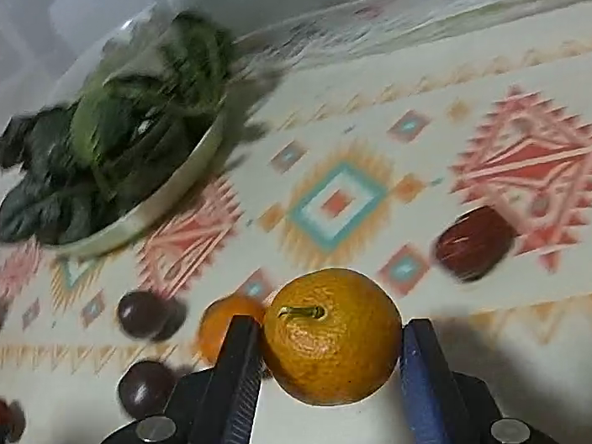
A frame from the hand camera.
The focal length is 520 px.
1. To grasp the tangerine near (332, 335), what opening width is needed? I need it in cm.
Probably around 3.1 cm.
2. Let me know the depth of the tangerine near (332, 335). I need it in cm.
10.8 cm from the camera.
